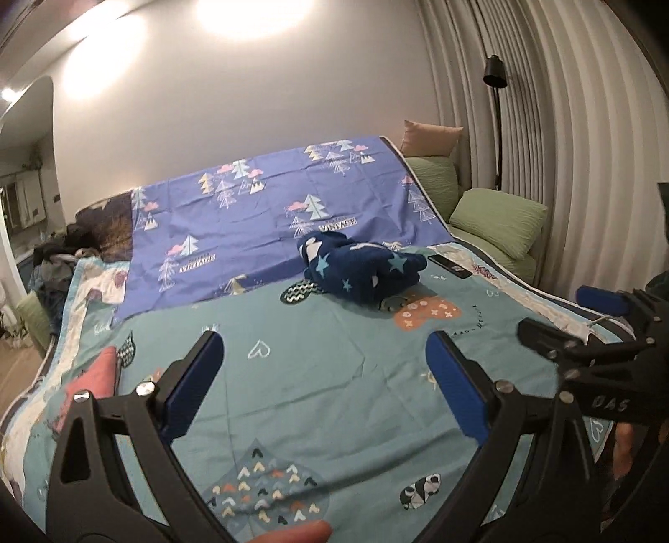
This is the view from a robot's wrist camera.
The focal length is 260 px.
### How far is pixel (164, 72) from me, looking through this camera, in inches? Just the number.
40.4

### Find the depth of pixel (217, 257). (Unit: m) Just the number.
0.947

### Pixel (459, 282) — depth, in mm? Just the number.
644

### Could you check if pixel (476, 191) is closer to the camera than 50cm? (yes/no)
No.

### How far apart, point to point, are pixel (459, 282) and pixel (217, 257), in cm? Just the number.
85.1

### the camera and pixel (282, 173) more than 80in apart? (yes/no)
No.

